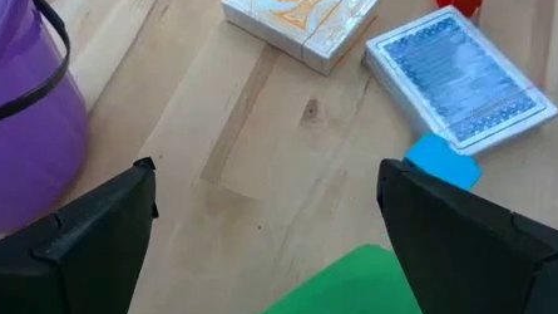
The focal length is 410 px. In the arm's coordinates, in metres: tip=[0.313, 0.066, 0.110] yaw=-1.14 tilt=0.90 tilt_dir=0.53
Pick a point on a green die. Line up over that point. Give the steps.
Green die: pixel (336, 288)
Where the gripper would land: (282, 261)
Offset right in the image ≈ 0.019 m
Offset up in the image ≈ -0.022 m
Image right, in the arm's axes = (cos(yaw), sin(yaw)) = (cos(-1.14), sin(-1.14)) = (0.418, -0.909)
Image up, in the arm's axes = (-sin(yaw), cos(yaw)) = (0.909, 0.418)
Move = offset right × image right + offset up × image up = 0.019 × (0.418, -0.909) + (-0.022) × (0.909, 0.418) = (-0.012, -0.026) m
Goal = tip + move = (0.313, 0.066) + (-0.012, -0.026) = (0.301, 0.040) m
Distance to move = √((-0.012)² + (-0.026)²) = 0.029 m
Lined up before moving (within 0.02 m)? 0.029 ≥ 0.02, so no
